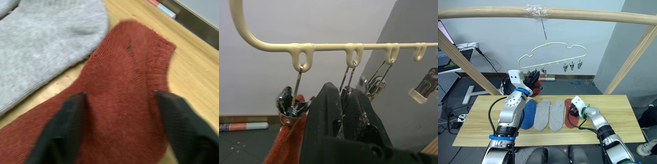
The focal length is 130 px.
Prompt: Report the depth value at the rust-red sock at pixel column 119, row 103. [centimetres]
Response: 10.2

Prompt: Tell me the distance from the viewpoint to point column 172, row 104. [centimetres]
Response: 7.8

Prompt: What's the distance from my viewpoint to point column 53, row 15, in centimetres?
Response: 13.8

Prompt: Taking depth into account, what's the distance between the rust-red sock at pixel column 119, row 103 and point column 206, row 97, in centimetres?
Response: 9.0

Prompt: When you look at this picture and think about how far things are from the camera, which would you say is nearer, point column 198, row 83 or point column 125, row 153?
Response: point column 125, row 153

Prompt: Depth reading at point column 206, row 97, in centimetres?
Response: 12.8

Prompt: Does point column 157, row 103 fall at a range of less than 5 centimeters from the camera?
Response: No.

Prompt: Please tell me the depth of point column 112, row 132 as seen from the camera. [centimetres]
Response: 9.2

